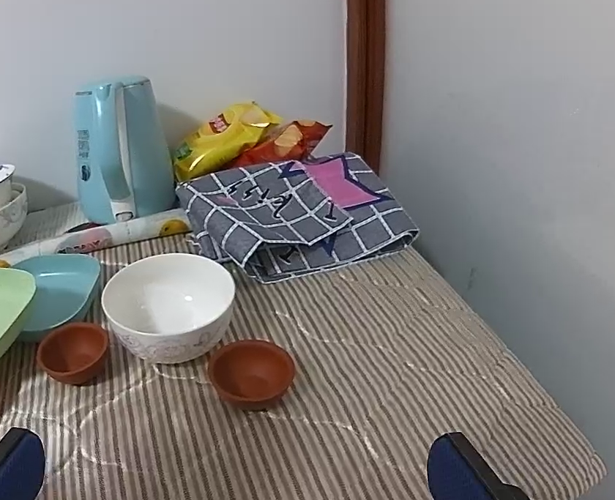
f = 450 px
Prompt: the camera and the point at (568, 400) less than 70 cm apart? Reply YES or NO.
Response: YES

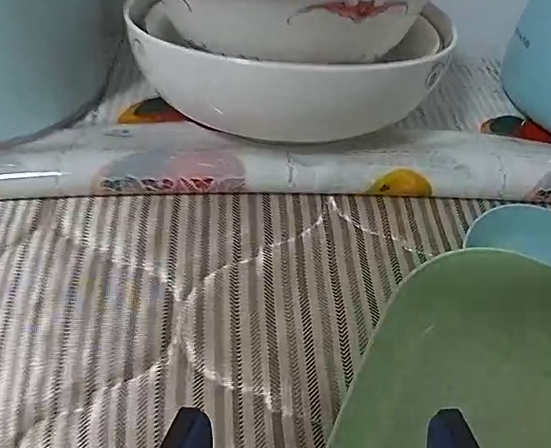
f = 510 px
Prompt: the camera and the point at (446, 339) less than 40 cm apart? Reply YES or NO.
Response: YES

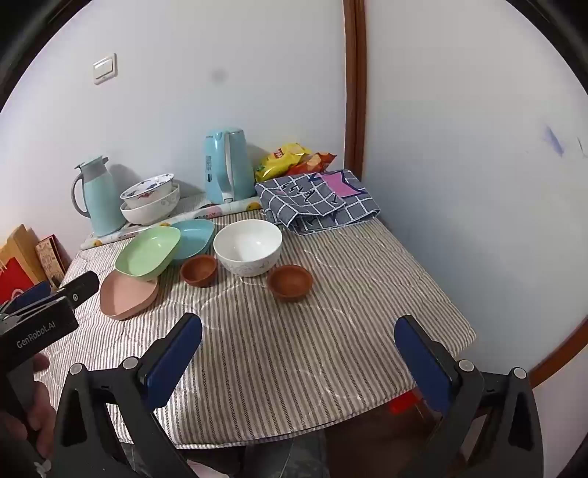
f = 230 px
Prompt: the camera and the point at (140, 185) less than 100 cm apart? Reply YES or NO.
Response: YES

